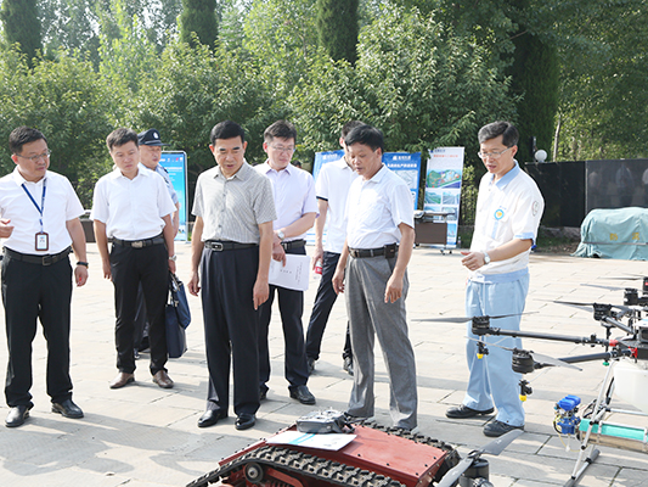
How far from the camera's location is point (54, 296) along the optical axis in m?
4.30

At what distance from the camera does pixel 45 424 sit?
424 cm

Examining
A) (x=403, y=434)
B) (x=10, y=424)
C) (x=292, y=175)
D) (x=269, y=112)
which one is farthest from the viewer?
(x=269, y=112)

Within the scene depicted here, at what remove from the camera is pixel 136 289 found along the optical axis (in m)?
5.12

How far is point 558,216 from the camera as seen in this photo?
17.8 meters

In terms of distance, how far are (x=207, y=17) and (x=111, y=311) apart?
71.3ft

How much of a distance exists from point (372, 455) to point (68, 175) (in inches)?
972

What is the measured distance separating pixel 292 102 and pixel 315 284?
35.3ft

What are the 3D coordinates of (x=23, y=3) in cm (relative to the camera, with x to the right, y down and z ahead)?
(-1298, -1038, 2841)

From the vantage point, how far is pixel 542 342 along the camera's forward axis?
6.48m

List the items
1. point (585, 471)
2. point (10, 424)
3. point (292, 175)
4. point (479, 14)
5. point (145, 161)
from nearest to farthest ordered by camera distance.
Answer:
1. point (585, 471)
2. point (10, 424)
3. point (292, 175)
4. point (145, 161)
5. point (479, 14)

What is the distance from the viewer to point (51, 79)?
24.0m

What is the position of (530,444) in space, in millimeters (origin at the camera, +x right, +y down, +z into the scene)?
(1194, 1163, 3856)

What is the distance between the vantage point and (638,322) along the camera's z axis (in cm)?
273

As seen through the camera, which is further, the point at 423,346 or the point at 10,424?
the point at 423,346

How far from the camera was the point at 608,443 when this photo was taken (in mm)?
2742

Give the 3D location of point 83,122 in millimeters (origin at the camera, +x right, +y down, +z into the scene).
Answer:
(-8645, -4344, 23650)

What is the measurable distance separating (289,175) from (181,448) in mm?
2116

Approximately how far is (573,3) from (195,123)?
11.7m

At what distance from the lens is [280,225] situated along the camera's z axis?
16.2ft

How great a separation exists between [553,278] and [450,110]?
250 inches

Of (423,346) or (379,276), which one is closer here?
(379,276)
